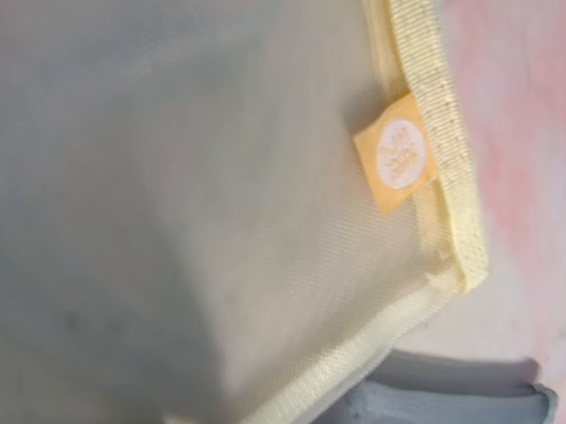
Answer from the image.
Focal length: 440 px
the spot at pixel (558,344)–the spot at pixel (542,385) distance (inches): 0.7
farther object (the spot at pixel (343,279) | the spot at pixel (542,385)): spot at pixel (542,385)
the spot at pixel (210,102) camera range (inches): 3.3
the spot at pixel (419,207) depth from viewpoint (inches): 5.2
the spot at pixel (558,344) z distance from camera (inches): 8.5
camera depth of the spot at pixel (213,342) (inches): 3.9
